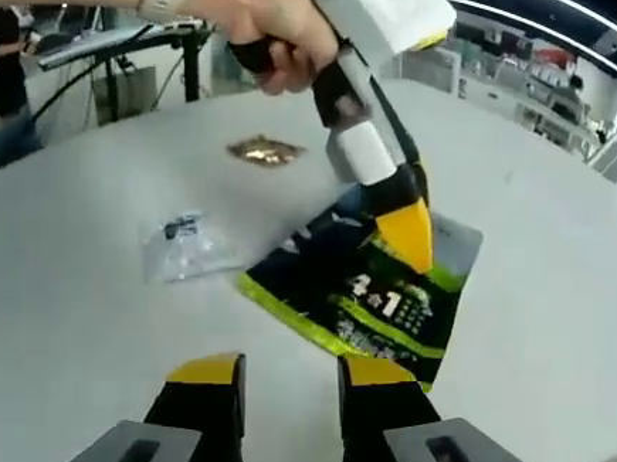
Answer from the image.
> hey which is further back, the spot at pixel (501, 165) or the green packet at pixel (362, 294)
spot at pixel (501, 165)
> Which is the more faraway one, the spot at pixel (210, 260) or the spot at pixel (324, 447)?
spot at pixel (210, 260)
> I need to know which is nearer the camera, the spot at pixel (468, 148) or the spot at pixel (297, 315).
spot at pixel (297, 315)
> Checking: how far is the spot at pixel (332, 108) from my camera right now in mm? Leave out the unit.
151
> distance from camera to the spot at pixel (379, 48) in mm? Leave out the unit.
132
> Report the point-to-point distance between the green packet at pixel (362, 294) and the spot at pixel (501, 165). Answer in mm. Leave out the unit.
358
